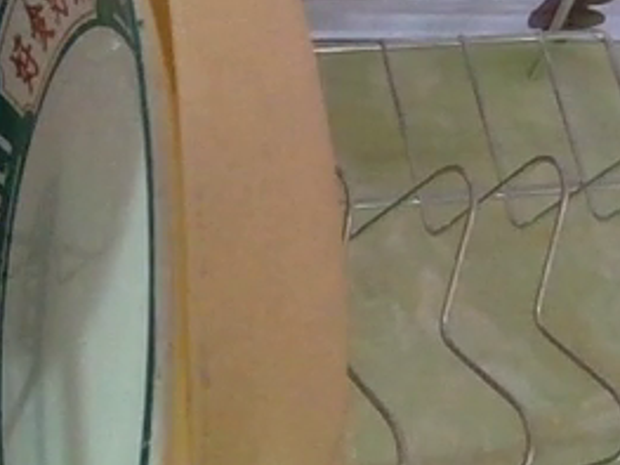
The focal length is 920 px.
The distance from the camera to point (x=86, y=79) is 19.7 centimeters.
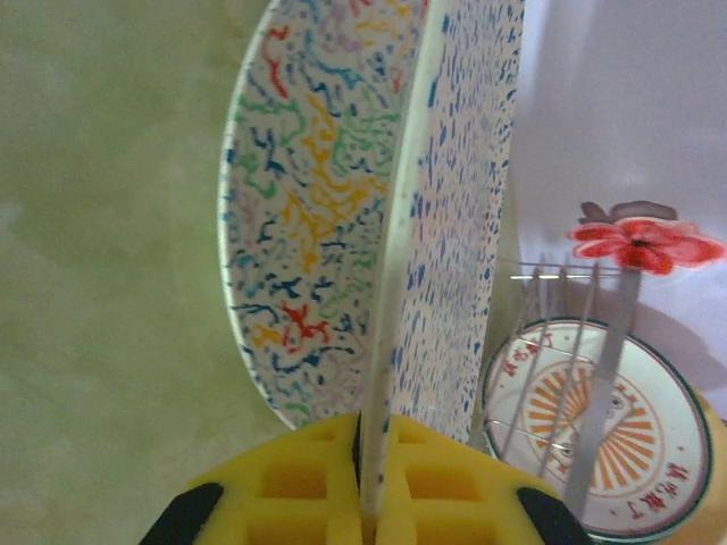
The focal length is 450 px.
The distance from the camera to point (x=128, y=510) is 14.1 centimeters.
